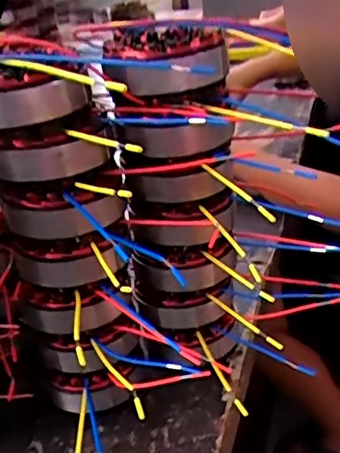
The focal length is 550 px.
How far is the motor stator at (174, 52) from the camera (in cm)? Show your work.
Edge pixels: (102, 66), (228, 56)
Physical span ≈ 8.9 cm
Span in the image = √((228 − 102)² + (66 − 56)²) = 126 px
Depth = focal length × physical span / span in the image = 550 × 8.9 / 126 = 38.8 cm
